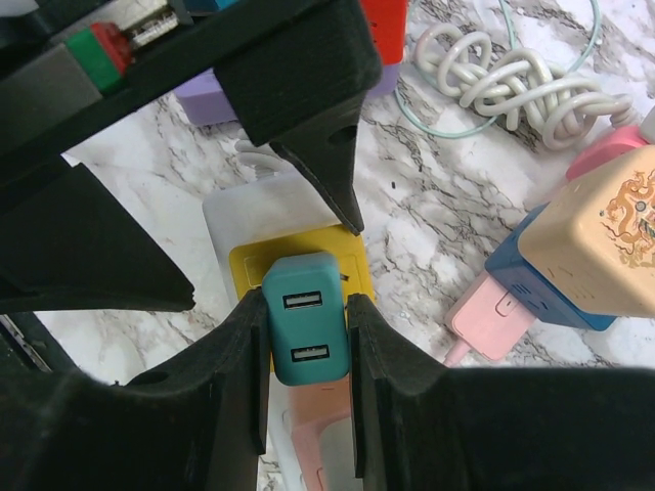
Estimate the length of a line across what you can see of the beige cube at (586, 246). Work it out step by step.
True size ≈ 6.5 cm
Edges: (586, 174), (586, 311)
Size in pixels = 311 - 174 = 137 px
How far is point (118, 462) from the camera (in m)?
0.040
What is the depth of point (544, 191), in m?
0.308
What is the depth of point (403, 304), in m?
0.305
